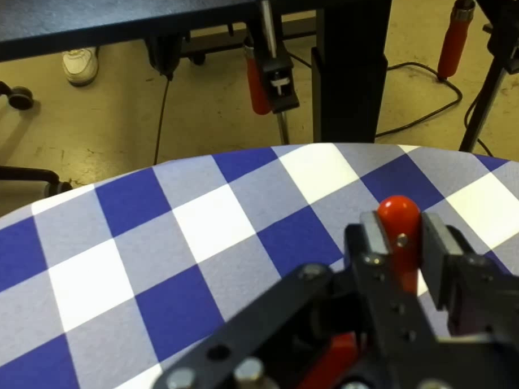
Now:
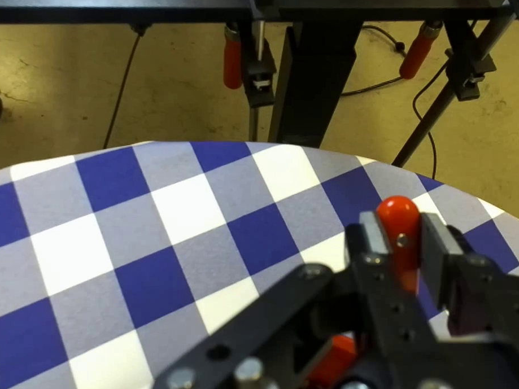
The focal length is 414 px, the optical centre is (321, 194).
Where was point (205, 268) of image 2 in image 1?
[235, 285]
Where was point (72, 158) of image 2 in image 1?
[92, 186]
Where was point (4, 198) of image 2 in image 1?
[23, 233]
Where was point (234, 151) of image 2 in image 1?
[259, 156]
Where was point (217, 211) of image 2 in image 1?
[244, 221]
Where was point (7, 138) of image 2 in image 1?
hidden
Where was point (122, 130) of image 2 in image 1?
hidden
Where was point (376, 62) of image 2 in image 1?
[420, 96]
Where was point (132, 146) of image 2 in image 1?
[152, 167]
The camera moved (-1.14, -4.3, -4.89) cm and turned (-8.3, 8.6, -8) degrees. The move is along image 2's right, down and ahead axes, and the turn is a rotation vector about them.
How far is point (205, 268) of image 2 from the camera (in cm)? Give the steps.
Same point in image 1: (235, 285)
Lens distortion: small
With the camera's turn undone = (235, 285) rotated by (8.3, -8.6, 8) degrees = (162, 209)
Parallax in y = 209 - 268 = -59 px
Pixels from centre = 209 - 194 = 15 px
Depth = (focal length * move down - pixels from centre * move ahead) / parallax = (414 * (-4.3) - 15 * (-4.89)) / (-59) = (-1780.2 - (-73.35)) / (-59) = -1706.85 / (-59) = 28.9 cm
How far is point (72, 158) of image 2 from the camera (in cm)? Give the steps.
Same point in image 1: (92, 186)
Lens distortion: small
With the camera's turn undone = (92, 186) rotated by (8.3, -8.6, 8) degrees = (5, 81)
Parallax in y = 81 - 158 = -77 px
Pixels from centre = 81 - 194 = -113 px
Depth = (focal length * move down - pixels from centre * move ahead) / parallax = (414 * (-4.3) - (-113) * (-4.89)) / (-77) = (-1780.2 - 552.57) / (-77) = -2332.77 / (-77) = 30.3 cm
